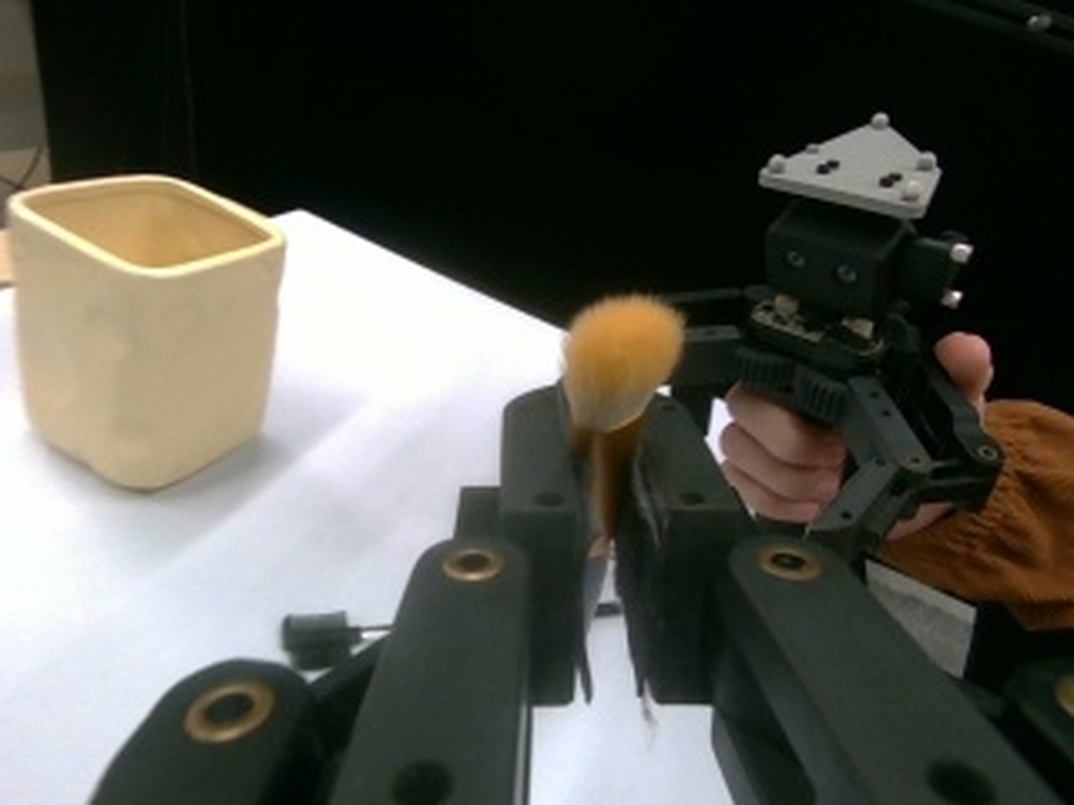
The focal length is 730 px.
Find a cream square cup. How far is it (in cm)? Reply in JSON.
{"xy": [149, 327], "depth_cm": 27.0}
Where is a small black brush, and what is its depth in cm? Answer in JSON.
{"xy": [317, 642], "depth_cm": 28.0}
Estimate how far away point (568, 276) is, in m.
1.06
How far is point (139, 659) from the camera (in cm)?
25.5
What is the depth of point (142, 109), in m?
1.13
